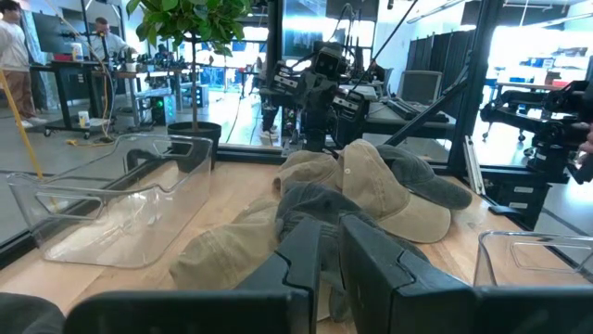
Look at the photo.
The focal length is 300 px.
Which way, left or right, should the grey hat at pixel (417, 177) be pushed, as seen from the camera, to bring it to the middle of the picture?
left
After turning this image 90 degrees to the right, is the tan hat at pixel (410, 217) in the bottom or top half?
bottom
